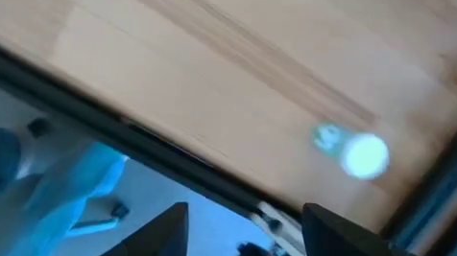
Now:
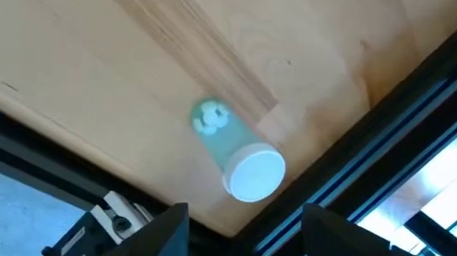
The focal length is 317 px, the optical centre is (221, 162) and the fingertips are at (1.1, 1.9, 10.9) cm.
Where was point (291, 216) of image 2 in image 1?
[420, 212]
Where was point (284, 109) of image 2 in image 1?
[386, 122]
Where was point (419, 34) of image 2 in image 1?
out of view
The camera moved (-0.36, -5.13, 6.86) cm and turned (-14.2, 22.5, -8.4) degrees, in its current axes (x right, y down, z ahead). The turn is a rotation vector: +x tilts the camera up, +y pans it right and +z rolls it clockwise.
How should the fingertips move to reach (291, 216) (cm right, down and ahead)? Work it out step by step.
Same point in image 1: (420, 212)
Lens distortion: small
Without the rotation = (420, 212) rotated by (14.2, -22.5, 8.4) degrees = (271, 147)
Disparity in y = 147 - 216 = -69 px
Pixels from centre = 147 - 162 = -15 px
Depth = (focal length · move down - pixels from centre · move ahead) / disparity = (317 · (-5.13) - (-15) · 6.86) / (-69) = (-1626.21 - (-102.9)) / (-69) = -1523.31 / (-69) = 22.1 cm
Right of the camera = (x - centre x) · depth / focal length = (291 - 221) · 22.1 / 317 = 4.9 cm
Down from the camera = (y - centre y) · depth / focal length = (216 - 162) · 22.1 / 317 = 3.8 cm
Offset = (right, down, depth) - fingertips = (4.9, 3.8, 22.1) - (1.1, 1.9, 10.9) = (3.8, 1.9, 11.2) cm
Between the fingers? no
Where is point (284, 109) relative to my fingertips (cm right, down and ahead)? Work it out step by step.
Same point in image 1: (386, 122)
Lens distortion: small
Without the rotation = (386, 122) rotated by (14.2, -22.5, 8.4) degrees = (262, 62)
Disparity in y = 62 - 109 = -47 px
Pixels from centre = 62 - 162 = -100 px
Depth = (focal length · move down - pixels from centre · move ahead) / disparity = (317 · (-5.13) - (-100) · 6.86) / (-47) = (-1626.21 - (-686)) / (-47) = -940.21 / (-47) = 20.0 cm
Right of the camera = (x - centre x) · depth / focal length = (284 - 221) · 20.0 / 317 = 4.0 cm
Down from the camera = (y - centre y) · depth / focal length = (109 - 162) · 20.0 / 317 = -3.3 cm
Offset = (right, down, depth) - fingertips = (4.0, -3.3, 20.0) - (1.1, 1.9, 10.9) = (2.9, -5.2, 9.1) cm
Between the fingers? no
